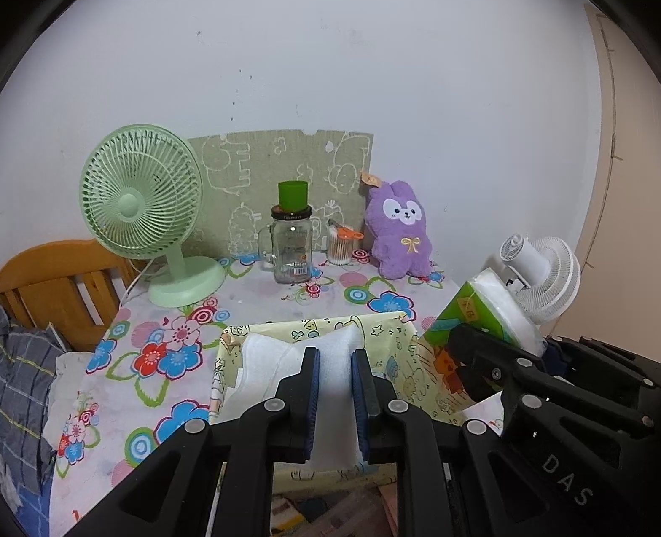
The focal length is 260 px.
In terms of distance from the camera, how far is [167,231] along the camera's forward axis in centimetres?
32.4

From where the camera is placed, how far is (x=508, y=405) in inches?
2.43

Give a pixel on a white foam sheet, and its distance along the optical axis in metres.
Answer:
(334, 374), 0.113 metres

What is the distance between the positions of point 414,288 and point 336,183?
0.927ft

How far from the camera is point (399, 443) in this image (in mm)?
62

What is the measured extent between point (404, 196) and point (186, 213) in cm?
43.4

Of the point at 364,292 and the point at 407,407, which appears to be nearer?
the point at 407,407

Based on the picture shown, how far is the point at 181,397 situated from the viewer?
257 mm

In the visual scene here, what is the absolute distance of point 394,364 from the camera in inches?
10.87

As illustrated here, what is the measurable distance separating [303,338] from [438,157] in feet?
1.812

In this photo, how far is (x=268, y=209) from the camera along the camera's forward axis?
1.832ft

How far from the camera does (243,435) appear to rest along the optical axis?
0.195 ft

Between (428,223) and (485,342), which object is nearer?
(485,342)

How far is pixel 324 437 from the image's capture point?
100 millimetres

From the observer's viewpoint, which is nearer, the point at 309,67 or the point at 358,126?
the point at 309,67

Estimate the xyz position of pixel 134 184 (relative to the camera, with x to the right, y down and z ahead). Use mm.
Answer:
(-260, -118, 261)

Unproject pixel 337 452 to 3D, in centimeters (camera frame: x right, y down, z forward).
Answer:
(0.3, 8.4, 9.7)

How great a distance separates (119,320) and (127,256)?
5.42 inches
